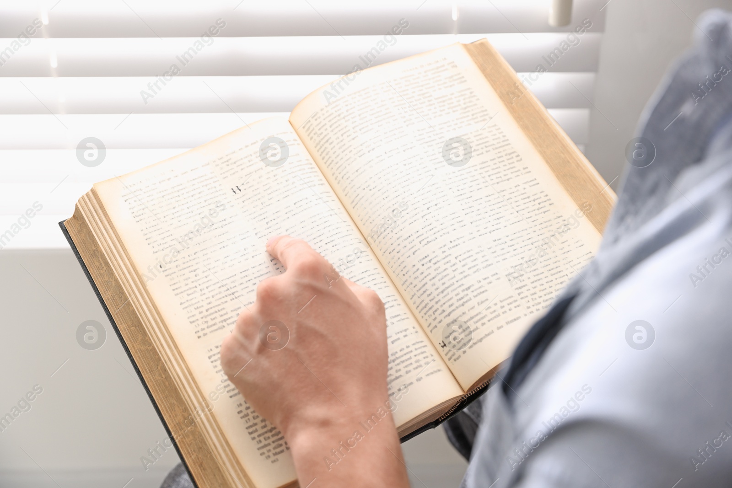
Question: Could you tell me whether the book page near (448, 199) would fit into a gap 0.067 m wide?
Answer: No

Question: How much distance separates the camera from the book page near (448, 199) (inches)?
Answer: 27 in

